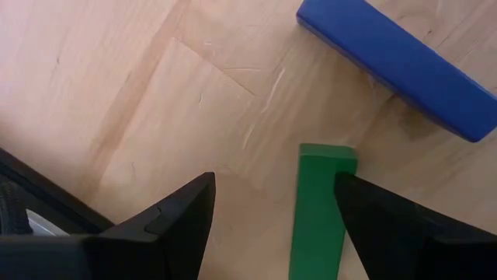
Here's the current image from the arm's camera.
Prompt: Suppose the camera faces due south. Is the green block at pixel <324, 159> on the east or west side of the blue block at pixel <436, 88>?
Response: East

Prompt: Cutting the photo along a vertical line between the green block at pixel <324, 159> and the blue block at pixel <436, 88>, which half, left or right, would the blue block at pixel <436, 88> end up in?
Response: Right

